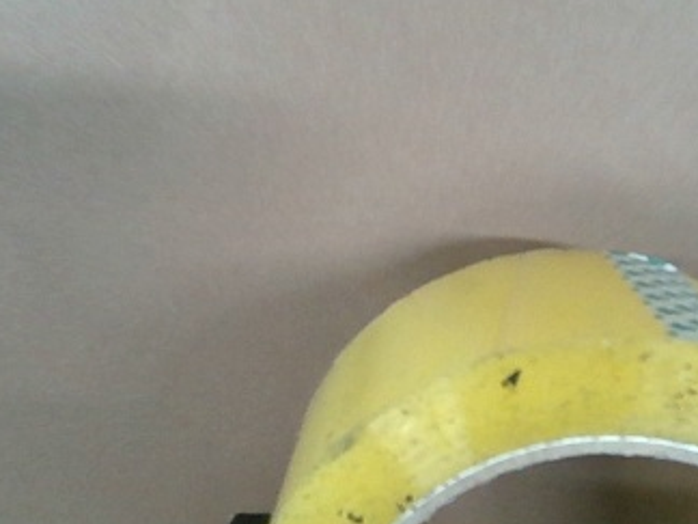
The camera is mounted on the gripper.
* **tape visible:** Y.
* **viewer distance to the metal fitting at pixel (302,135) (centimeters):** Metal fitting not found.
